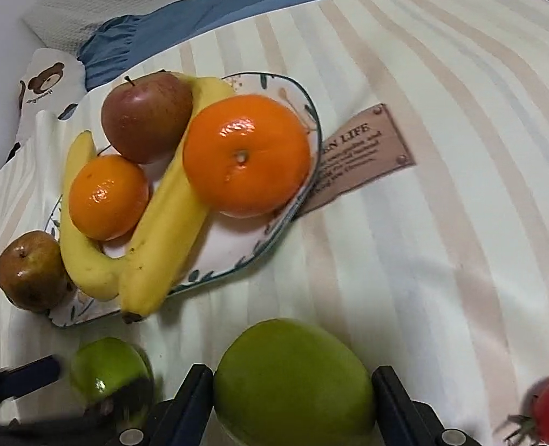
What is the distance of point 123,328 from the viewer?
197 millimetres

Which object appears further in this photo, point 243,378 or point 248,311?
point 248,311

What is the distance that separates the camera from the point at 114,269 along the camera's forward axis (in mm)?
195

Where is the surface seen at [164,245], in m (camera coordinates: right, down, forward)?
(-0.054, 0.010, 0.159)

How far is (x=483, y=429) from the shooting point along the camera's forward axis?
0.287 feet

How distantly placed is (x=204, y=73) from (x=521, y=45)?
0.24m

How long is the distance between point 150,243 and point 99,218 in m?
0.07

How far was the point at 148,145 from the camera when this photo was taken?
201 mm

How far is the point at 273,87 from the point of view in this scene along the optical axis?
205 millimetres

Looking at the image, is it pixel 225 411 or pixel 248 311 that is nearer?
pixel 225 411

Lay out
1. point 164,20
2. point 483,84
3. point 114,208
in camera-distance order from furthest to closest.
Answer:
point 164,20
point 114,208
point 483,84

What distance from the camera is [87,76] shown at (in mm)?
1045

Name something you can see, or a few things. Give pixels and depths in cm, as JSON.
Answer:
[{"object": "bear-print cushion", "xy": [47, 80], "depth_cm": 93.3}, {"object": "blue ruffled quilt", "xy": [239, 0], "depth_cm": 96.3}]

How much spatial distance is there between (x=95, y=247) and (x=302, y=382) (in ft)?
0.62

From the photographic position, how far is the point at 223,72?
261mm

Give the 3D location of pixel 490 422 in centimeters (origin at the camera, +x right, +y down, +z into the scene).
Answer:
(8.1, 7.0, 8.7)

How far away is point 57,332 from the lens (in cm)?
20.8

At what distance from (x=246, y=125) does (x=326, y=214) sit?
5.6 centimetres
